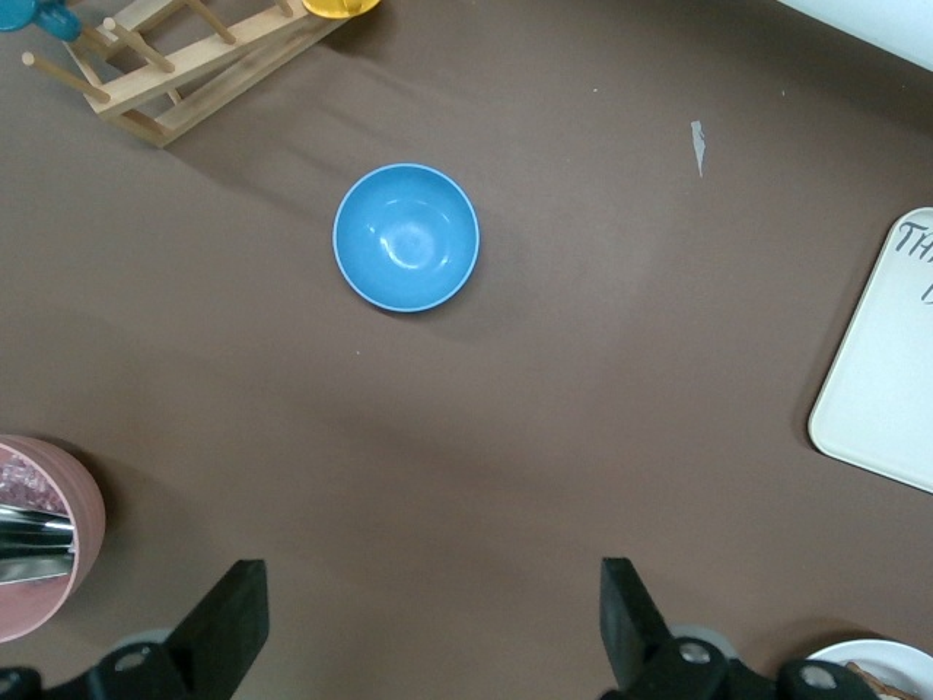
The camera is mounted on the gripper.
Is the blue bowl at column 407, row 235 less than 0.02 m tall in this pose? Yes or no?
No.
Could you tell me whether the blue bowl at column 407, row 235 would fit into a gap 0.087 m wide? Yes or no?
No.
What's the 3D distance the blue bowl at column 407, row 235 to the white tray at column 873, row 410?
0.509 m.
